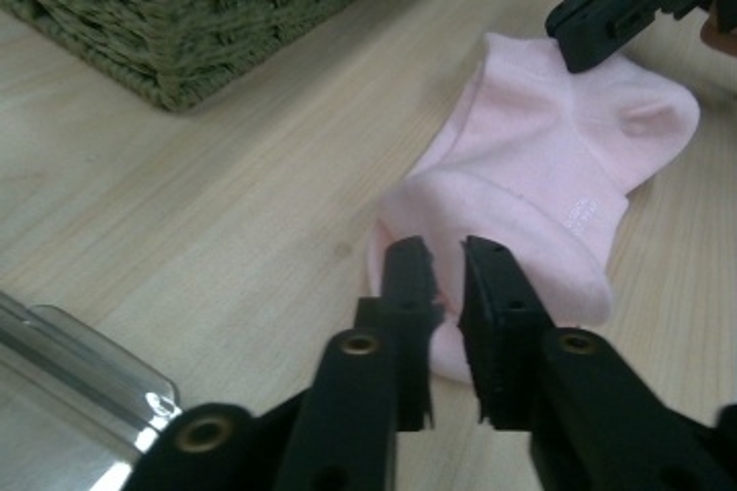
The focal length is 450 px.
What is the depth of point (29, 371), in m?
0.104
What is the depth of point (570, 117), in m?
0.190
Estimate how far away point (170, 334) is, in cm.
12.0
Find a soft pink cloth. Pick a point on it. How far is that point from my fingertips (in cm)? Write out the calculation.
Where the fingertips would meet: pixel (439, 274), depth: about 11.4 cm
Soft pink cloth: pixel (553, 140), depth: about 18.4 cm
Forward = object depth - fingertip depth = 18.4 - 11.4 = 7.0 cm
Right of the fingertips: about 5.3 cm
Down from the fingertips: about -5.1 cm
Distance = sqrt(forward^2 + right^2 + down^2) = sqrt(7.0^2 + 5.3^2 + (-5.1)^2) = 10.2 cm
